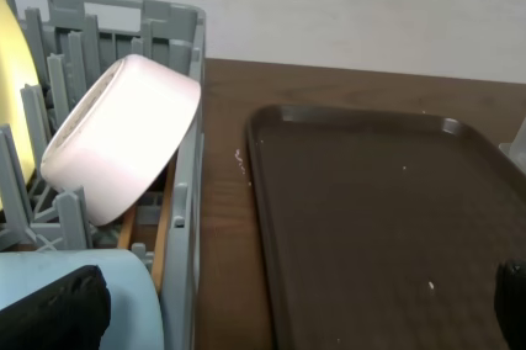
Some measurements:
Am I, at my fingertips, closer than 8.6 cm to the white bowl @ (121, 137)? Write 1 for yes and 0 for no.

0

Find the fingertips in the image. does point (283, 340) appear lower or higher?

lower

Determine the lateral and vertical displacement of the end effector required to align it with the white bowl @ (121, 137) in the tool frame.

10.1 cm left and 2.6 cm down

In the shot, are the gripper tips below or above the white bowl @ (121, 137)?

below

